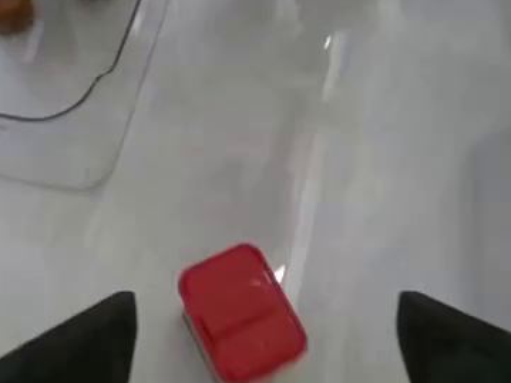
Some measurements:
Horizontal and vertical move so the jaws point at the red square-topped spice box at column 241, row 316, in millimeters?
Shift it 5 mm left and 61 mm down.
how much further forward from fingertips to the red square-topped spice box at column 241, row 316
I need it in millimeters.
Close to 104 mm.
